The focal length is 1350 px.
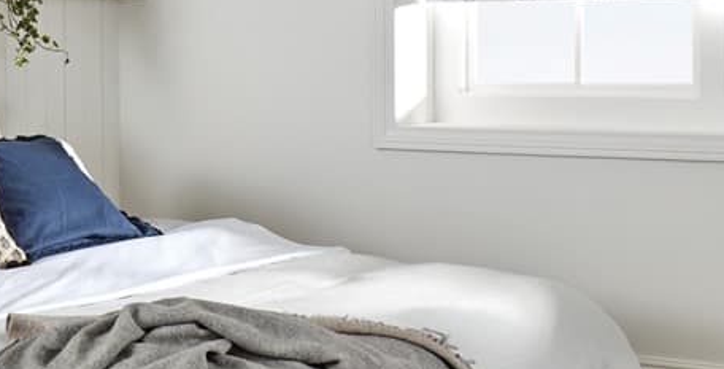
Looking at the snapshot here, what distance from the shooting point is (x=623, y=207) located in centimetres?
391

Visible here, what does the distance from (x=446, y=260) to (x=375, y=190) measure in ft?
1.13

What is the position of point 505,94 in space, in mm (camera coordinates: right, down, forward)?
(459, -288, 4314)

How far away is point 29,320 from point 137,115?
7.91 ft

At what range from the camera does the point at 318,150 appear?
451 cm

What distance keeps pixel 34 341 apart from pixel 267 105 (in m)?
2.24

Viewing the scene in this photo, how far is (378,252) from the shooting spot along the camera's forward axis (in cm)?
441

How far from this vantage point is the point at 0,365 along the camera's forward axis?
2428 mm

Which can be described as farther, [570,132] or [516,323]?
[570,132]

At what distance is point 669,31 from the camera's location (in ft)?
13.2

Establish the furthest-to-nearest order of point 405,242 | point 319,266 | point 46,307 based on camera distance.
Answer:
point 405,242 → point 319,266 → point 46,307

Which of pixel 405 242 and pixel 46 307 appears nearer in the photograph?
pixel 46 307

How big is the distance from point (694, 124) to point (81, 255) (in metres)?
1.80

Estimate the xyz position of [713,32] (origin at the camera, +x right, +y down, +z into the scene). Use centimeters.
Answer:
(101, -44, 389)

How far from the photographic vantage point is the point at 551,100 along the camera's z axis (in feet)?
13.8

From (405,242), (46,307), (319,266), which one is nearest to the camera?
(46,307)

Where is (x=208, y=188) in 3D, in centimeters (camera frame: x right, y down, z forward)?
(-55, 1, 481)

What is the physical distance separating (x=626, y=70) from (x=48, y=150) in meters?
1.73

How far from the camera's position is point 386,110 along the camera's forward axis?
432cm

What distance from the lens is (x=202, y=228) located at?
3772mm

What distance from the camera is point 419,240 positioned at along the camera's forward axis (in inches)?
170

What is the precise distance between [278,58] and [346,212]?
0.58 metres

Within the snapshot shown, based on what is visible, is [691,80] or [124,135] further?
[124,135]
